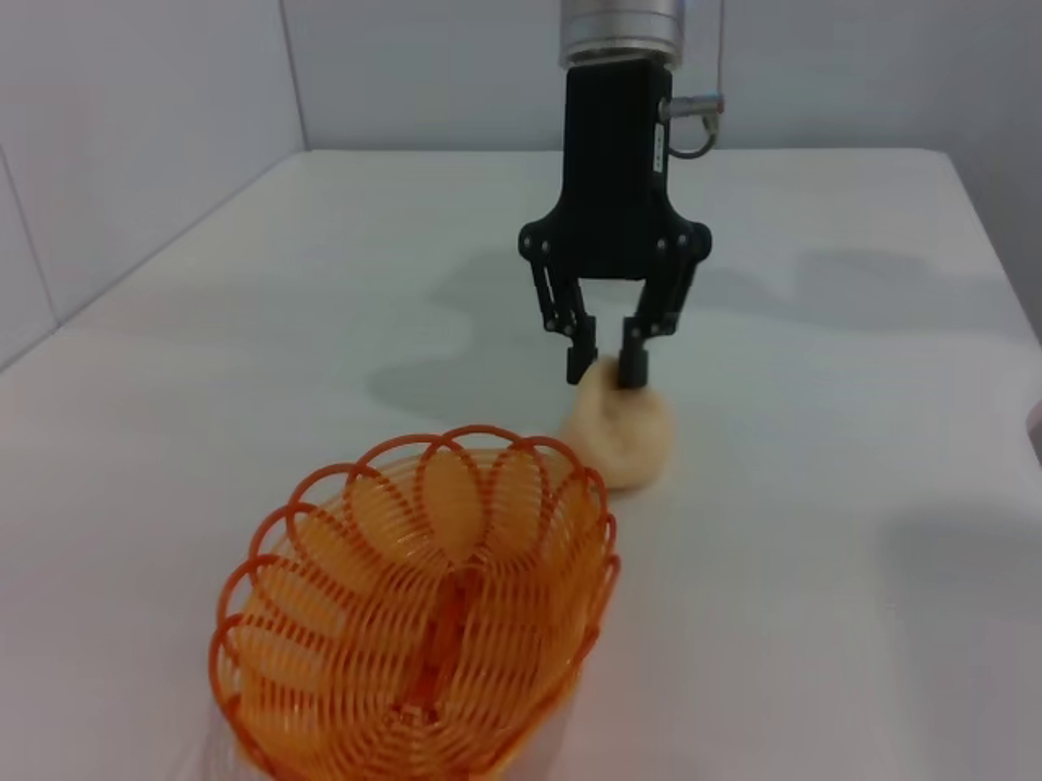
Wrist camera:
How wide is the pastry, for grasping purposes in cm? Number only.
5.0
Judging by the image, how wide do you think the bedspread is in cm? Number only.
Can't see any bedspread.
